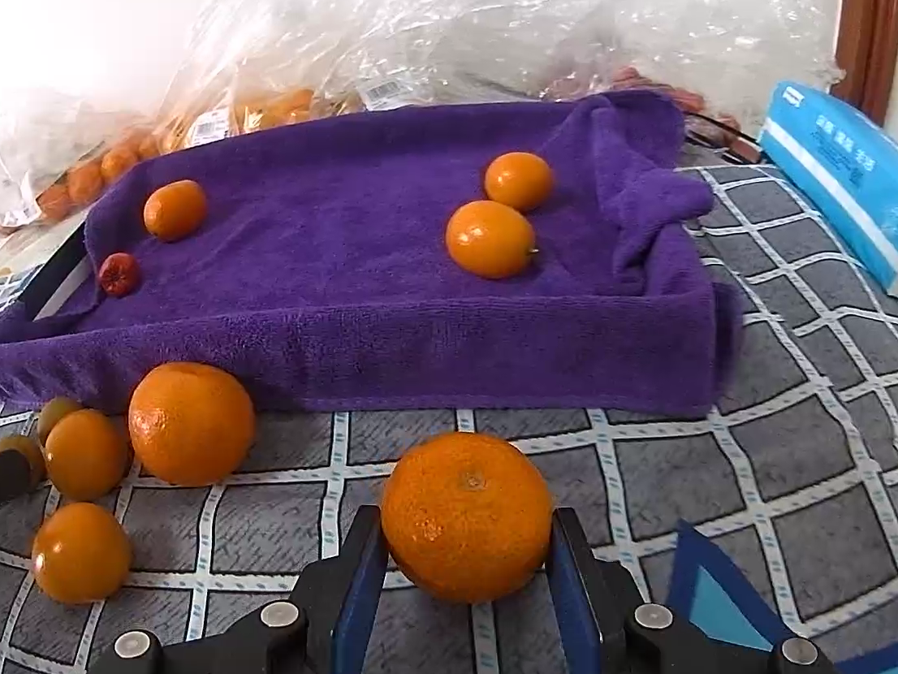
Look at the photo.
If the blue tissue pack tows the large mandarin near [467, 514] behind it, which way is the pair heading in the image, right or left? -> Right
After img = np.flipud(img), which side of the blue tissue pack is the large mandarin near [467, 514] on, left or right? -> Left
If a lamp at the camera lit two equally pale objects, which would get less light, the large mandarin near [467, 514] or the blue tissue pack? -> The blue tissue pack
